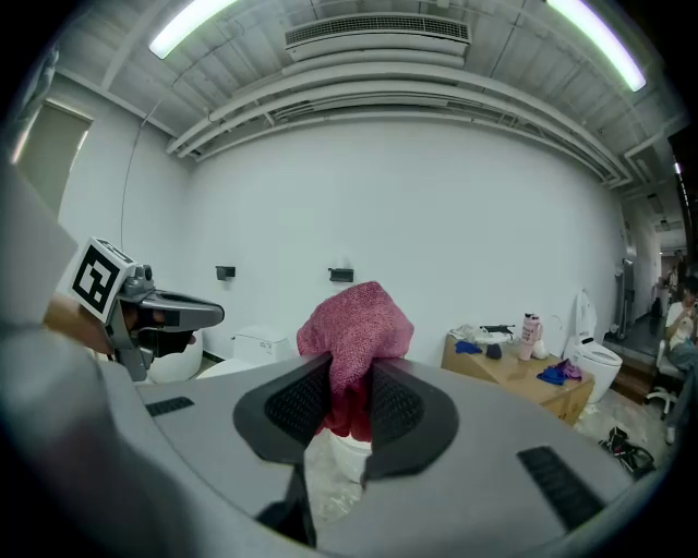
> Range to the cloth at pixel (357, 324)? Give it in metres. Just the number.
0.097
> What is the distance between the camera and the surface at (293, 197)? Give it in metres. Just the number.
1.266
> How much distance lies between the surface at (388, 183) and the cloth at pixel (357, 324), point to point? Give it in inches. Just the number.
50.8
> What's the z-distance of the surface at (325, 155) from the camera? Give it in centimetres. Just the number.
121.3
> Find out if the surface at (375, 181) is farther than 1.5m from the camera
No
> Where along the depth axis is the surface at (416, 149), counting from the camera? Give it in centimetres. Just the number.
108.0
